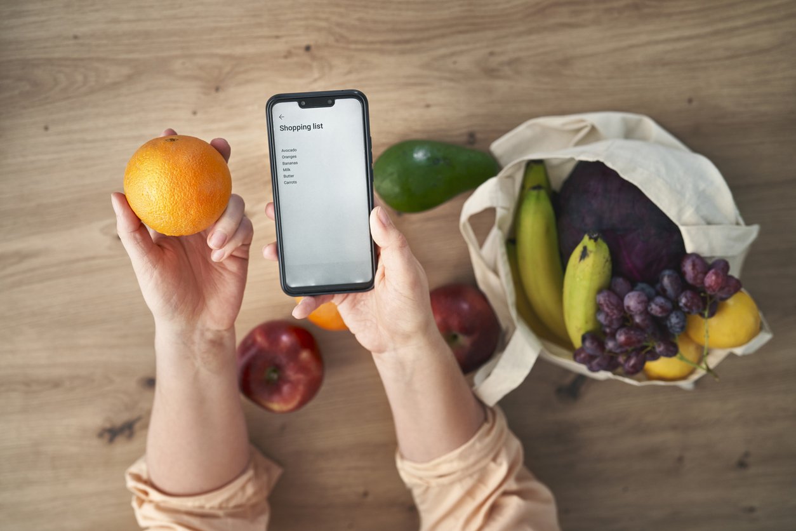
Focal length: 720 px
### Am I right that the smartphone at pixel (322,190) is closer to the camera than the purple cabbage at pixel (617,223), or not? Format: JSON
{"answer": true}

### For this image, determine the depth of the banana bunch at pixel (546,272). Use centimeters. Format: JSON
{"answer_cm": 65.3}

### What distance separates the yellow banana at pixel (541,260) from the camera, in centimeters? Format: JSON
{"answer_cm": 65.1}

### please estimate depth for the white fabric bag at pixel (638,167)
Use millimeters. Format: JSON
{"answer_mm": 605}

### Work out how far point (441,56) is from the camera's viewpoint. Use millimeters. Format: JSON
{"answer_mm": 681}

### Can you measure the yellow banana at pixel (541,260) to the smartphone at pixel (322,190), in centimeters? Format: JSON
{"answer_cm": 22.5}

